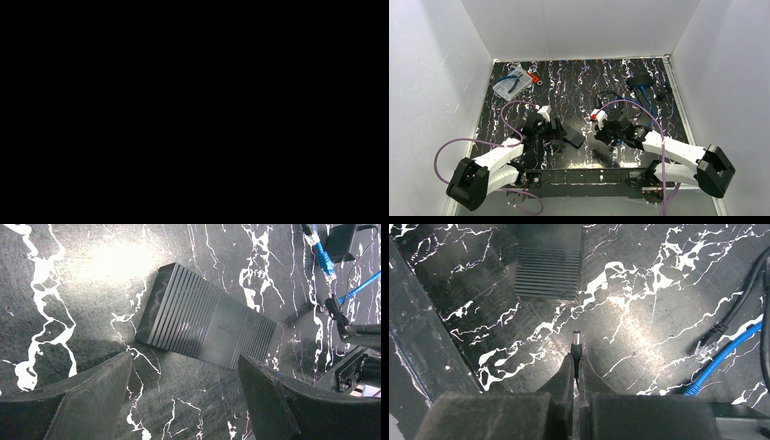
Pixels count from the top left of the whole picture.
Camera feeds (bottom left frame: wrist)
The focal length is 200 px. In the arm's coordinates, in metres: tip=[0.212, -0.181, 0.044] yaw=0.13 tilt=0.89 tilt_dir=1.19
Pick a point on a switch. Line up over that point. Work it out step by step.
Switch: at (207, 330)
Where the gripper would land: (176, 354)
Gap right in the picture ~ 0.029 m
Gap up in the picture ~ 0.018 m
Picture right, in the arm's axes = (cos(yaw), sin(yaw)) = (cos(0.13), sin(0.13)) = (0.992, 0.130)
Picture up, in the arm's axes = (-sin(yaw), cos(yaw)) = (-0.130, 0.992)
Move = gap right * picture right + gap up * picture up = 0.029 * (0.992, 0.130) + 0.018 * (-0.130, 0.992) = (0.026, 0.022) m
Goal = tip + move = (0.212, -0.181) + (0.026, 0.022) = (0.238, -0.159) m
Distance to move = sqrt(0.026**2 + 0.022**2) = 0.034 m
Lined up to begin with (within 0.02 m)? 0.034 >= 0.02, so no
